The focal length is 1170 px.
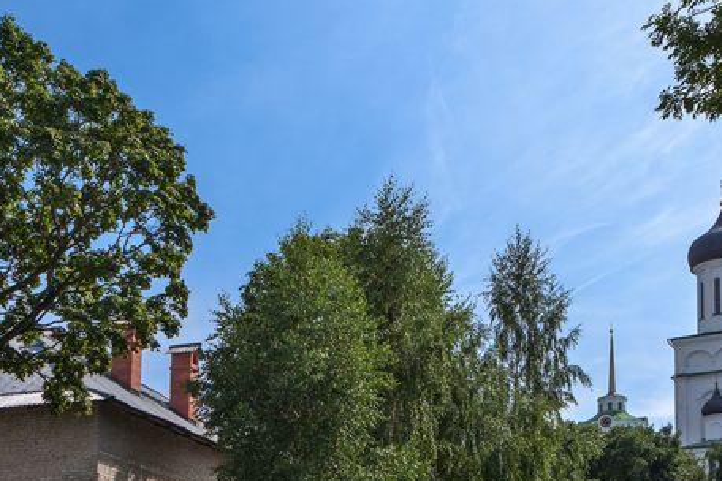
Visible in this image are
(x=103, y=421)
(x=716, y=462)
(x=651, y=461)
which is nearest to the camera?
(x=103, y=421)

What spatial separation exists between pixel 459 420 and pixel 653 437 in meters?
30.6

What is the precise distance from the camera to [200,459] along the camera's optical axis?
30.8m

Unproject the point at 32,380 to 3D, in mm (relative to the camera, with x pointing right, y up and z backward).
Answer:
(-7973, -3404, -27991)

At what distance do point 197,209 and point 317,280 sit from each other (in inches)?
173

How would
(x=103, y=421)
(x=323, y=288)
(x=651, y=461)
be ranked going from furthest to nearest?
(x=651, y=461)
(x=103, y=421)
(x=323, y=288)

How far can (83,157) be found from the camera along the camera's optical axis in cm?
2130

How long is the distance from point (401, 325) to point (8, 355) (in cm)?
784

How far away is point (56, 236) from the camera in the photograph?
22.0m

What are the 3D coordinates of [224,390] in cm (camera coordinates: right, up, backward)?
(-231, -253, -1946)

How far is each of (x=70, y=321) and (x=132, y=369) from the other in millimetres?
9189

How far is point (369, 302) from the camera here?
917 inches

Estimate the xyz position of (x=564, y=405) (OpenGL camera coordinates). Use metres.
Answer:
(4.68, -3.82, -26.67)

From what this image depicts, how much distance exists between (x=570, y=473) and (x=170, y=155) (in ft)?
35.4

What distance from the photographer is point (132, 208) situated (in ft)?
72.8

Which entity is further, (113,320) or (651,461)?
(651,461)

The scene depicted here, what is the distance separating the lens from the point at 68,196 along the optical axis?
71.1ft

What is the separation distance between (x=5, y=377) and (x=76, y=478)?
4265 millimetres

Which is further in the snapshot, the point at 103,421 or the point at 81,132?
the point at 103,421

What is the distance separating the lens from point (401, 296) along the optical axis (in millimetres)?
23192

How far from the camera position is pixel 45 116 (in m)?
21.2

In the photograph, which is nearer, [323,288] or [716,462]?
[323,288]

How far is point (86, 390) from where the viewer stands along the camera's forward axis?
2445cm
